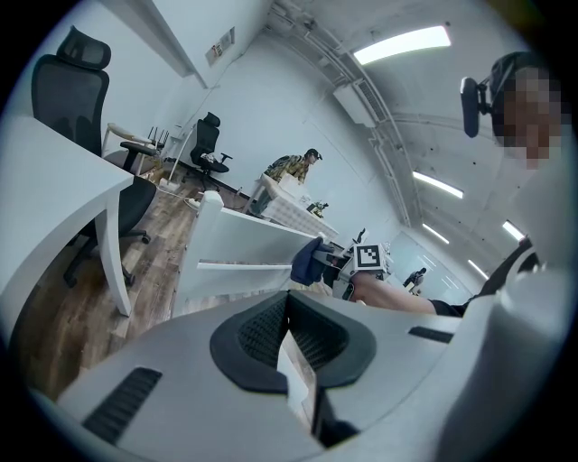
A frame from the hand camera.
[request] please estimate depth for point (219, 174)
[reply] 91.1 in
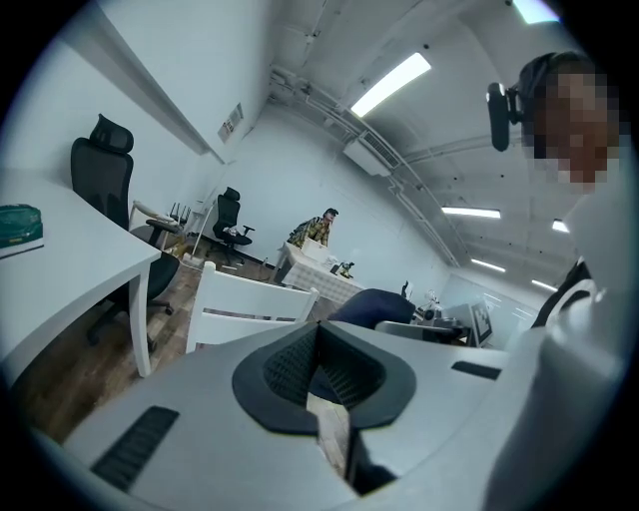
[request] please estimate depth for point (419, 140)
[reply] 79.3 in
